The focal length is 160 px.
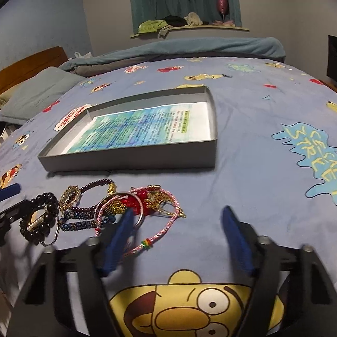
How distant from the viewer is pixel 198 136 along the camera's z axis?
21.3cm

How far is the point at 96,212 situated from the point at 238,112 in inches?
10.23

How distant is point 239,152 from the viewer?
0.18 meters

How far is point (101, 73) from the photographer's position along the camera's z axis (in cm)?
100.2

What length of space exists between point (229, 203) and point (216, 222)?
0.02 m

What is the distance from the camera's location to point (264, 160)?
16.0cm

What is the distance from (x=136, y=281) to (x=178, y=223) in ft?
0.20

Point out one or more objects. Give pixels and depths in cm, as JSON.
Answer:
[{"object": "cartoon bedspread", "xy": [270, 161], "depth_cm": 15.8}]

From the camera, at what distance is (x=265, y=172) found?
0.15m

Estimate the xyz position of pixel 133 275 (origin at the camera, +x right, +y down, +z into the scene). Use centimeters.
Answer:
(-2.9, 8.4, 10.4)

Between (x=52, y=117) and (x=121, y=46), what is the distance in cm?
201.3

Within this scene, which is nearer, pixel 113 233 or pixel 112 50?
pixel 113 233

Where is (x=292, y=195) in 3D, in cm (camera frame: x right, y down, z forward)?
(12.1, 2.6, 12.1)

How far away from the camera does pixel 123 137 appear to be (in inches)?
10.25

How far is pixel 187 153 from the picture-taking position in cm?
15.9

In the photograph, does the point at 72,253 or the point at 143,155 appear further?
the point at 143,155

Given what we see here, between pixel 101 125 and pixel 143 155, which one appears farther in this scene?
pixel 101 125

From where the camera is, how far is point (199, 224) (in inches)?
4.93
